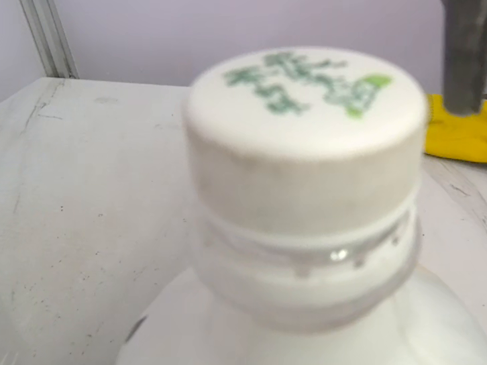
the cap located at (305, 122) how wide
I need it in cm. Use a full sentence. Side to side, the width of the cap located at (305, 122) is about 2.7 cm.
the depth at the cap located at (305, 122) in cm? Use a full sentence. The depth of the cap located at (305, 122) is 4.9 cm.
